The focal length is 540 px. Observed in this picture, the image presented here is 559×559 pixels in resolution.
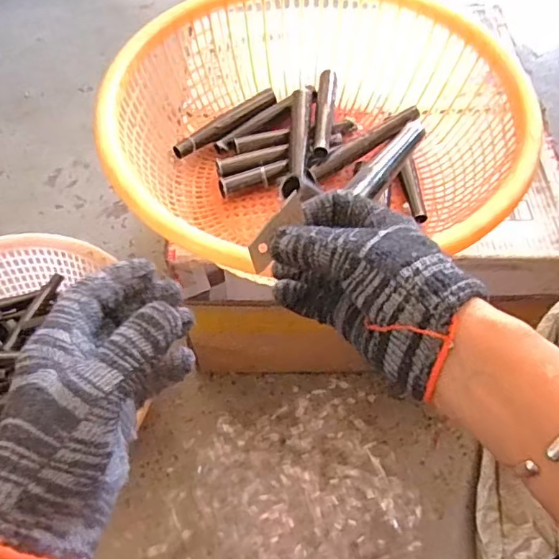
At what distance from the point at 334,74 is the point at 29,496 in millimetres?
590

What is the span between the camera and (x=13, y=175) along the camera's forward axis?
100.5 centimetres

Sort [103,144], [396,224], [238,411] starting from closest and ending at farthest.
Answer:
[396,224] < [103,144] < [238,411]

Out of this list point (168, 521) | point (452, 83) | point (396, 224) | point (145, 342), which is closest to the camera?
point (145, 342)

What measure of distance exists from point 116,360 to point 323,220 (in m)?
0.149

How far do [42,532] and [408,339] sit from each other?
0.188 metres

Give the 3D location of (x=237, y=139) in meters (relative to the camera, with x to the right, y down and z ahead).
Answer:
(-0.049, -0.159, 0.615)

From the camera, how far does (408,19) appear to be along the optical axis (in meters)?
0.613

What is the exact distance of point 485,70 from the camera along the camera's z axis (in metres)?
0.568

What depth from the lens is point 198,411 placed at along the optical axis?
2.568 ft

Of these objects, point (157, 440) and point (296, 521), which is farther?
point (157, 440)

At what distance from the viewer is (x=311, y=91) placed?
64.0 cm

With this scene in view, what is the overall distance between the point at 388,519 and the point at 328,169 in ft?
1.425

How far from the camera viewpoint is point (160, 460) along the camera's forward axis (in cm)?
73.5

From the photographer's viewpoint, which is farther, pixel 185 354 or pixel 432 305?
pixel 185 354

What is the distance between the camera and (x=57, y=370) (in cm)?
24.4

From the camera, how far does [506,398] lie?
254mm

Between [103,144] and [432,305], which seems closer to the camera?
[432,305]

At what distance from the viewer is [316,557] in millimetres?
634

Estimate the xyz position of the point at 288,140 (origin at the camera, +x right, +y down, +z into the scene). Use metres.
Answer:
(0.009, -0.158, 0.616)

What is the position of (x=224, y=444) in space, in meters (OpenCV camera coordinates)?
(-0.072, 0.214, 0.689)

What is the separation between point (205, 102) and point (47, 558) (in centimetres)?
54.9

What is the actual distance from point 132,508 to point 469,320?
1.945 ft
